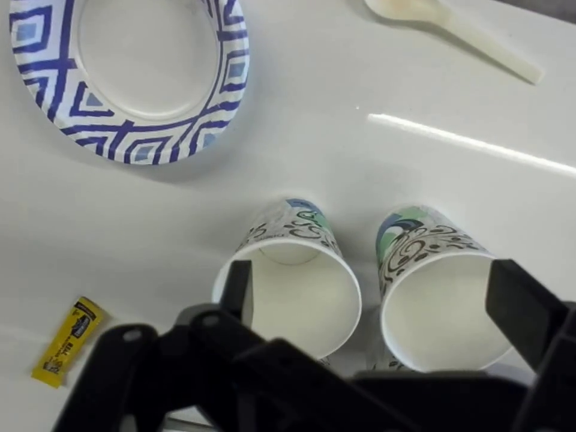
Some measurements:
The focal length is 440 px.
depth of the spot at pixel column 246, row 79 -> roughly 28.8 cm
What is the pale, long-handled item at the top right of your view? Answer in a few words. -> A pale spoon
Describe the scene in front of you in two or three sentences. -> A glossy white surface holds two open paper cups with swirly printed sides, a round white dish with a blue-purple geometric rim, a pale spoon and a small yellow packet. The cups sit near the black gripper at the bottom of the view, with the dish at the upper left and the spoon at the upper right.
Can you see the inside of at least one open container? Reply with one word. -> Yes
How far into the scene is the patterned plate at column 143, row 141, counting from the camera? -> roughly 31.4 cm
